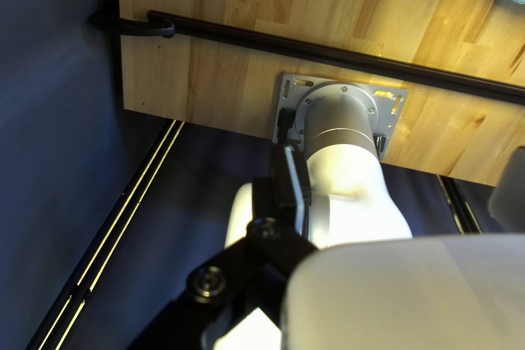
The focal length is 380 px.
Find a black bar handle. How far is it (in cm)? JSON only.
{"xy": [107, 23], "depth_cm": 51.9}
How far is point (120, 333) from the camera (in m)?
0.623
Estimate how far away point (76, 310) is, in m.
0.631
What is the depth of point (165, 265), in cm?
72.6
